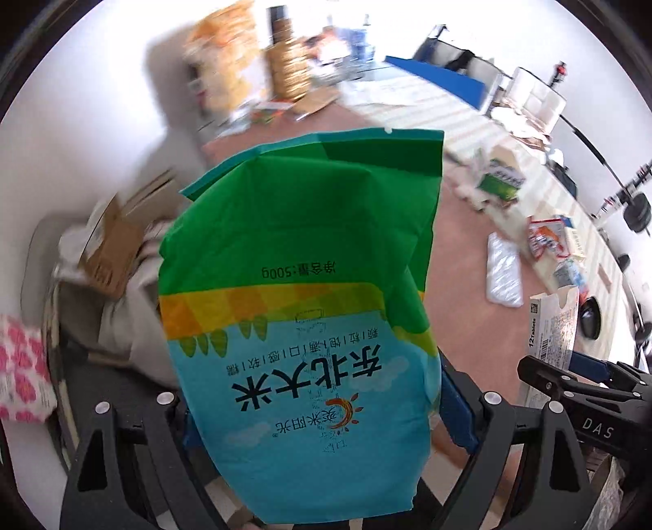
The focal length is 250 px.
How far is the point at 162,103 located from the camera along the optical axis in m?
0.43

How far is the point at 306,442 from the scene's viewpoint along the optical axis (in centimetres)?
7.4

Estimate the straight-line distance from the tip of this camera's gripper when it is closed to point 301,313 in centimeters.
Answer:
5.9

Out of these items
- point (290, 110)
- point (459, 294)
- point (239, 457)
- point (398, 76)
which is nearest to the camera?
point (239, 457)

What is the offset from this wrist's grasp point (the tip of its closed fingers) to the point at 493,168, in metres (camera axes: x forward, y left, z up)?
(0.222, -0.297, 0.227)

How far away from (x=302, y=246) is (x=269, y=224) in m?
0.01

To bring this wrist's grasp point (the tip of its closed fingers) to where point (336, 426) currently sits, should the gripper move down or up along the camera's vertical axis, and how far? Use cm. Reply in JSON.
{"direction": "down", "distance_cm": 1.8}

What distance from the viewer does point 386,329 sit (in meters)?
0.08

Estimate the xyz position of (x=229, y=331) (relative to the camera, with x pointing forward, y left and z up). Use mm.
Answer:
(72, 31, -17)

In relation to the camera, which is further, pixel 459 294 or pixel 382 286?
pixel 459 294

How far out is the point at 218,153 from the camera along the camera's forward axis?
1.384ft

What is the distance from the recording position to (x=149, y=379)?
0.51 meters

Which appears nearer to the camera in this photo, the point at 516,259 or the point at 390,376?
the point at 390,376

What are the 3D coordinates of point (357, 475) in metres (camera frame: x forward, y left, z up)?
(0.077, -0.012, -0.080)

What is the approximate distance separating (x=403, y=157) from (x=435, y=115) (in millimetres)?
608

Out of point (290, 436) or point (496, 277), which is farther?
point (496, 277)

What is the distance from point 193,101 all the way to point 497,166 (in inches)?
29.52

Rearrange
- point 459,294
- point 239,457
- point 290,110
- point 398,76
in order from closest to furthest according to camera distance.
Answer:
1. point 239,457
2. point 459,294
3. point 290,110
4. point 398,76

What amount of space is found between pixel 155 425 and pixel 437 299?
0.33 meters

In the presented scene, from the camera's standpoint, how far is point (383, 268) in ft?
0.27

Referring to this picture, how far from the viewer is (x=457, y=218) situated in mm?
367

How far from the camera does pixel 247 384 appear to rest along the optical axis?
0.07m

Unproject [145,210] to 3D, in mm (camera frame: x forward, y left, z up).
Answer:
(612, 571, 203)

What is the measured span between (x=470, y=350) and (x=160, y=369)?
2.339 feet

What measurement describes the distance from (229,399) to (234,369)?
1.1 cm

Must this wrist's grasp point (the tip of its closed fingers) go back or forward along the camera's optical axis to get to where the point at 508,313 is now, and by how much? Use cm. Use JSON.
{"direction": "forward", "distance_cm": 17.3}

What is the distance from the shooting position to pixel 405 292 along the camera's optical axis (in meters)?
0.08
